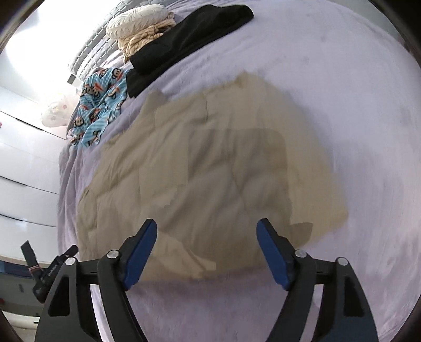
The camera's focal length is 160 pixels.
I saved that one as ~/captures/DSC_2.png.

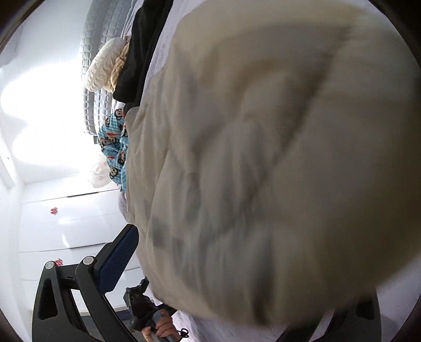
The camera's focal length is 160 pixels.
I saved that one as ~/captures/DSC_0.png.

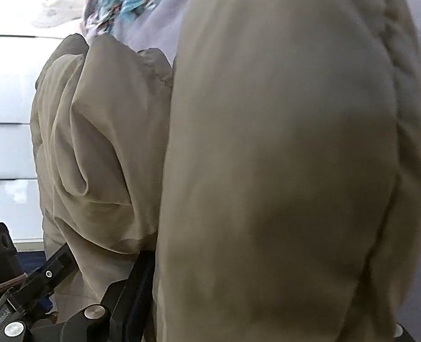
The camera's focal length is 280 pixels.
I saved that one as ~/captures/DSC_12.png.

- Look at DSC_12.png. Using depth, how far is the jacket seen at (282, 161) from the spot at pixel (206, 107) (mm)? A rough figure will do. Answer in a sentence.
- The spot at pixel (206, 107) lies at a distance from the jacket seen at (282, 161) of about 27 mm.
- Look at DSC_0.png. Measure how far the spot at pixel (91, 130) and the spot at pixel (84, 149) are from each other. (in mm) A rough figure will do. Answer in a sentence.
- A straight line from the spot at pixel (91, 130) to the spot at pixel (84, 149) would be 480 mm long.
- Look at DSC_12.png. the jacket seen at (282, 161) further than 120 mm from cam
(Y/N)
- N
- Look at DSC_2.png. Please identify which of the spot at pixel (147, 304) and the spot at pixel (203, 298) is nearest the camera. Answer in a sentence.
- When the spot at pixel (147, 304) and the spot at pixel (203, 298) are compared by distance to the camera, the closer is the spot at pixel (203, 298).
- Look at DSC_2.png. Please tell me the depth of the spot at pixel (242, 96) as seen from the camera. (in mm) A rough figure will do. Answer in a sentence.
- Along the camera's viewing axis, the spot at pixel (242, 96) is 194 mm out.
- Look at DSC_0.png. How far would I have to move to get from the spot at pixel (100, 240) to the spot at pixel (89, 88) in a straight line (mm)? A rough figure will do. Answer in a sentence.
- As the crow flies, the spot at pixel (100, 240) to the spot at pixel (89, 88) is 1589 mm.
